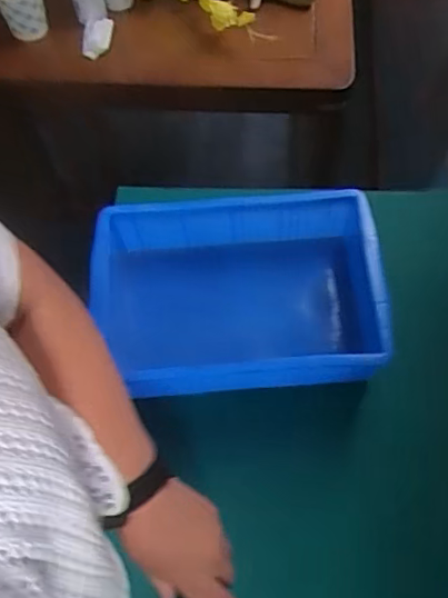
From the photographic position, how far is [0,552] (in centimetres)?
28.7

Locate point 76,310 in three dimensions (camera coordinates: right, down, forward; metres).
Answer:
(-0.111, 0.009, 0.471)

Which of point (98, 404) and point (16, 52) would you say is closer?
point (98, 404)

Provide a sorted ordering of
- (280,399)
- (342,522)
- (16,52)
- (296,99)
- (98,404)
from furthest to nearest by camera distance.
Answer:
(16,52), (296,99), (280,399), (342,522), (98,404)

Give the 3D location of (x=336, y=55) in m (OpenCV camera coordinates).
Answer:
(0.167, -0.362, 0.906)

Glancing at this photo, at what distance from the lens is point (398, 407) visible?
62.8cm

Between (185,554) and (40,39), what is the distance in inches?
34.14

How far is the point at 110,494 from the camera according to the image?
45.2cm

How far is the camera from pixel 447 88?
5.570 ft

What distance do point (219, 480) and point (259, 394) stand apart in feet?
0.318

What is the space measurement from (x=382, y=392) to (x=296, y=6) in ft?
2.134

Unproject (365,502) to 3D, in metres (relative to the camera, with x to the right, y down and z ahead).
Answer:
(0.135, 0.194, 0.588)

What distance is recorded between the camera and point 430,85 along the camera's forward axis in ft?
5.738

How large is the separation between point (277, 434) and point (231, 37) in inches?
23.59

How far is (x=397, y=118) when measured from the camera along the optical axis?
1.832 m

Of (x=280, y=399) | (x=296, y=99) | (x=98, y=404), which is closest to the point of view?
(x=98, y=404)

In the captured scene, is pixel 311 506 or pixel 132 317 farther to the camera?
pixel 132 317

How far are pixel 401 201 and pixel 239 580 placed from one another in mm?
463

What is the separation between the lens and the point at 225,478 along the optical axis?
61.2 cm

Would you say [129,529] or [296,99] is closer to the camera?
[129,529]

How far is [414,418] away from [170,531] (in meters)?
0.278

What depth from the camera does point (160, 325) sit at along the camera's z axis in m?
0.696

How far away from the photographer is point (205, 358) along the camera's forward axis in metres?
0.683
